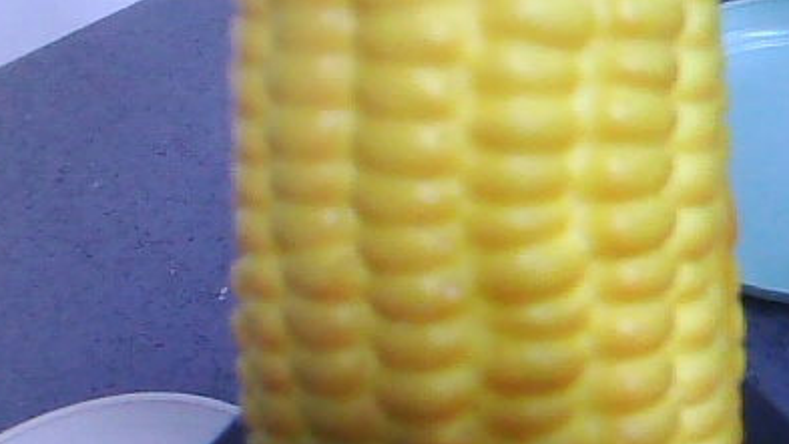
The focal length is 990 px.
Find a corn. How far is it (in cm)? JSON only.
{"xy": [490, 318], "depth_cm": 7.5}
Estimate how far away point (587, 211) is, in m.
0.075
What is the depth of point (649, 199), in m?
0.077
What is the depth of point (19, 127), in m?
0.572
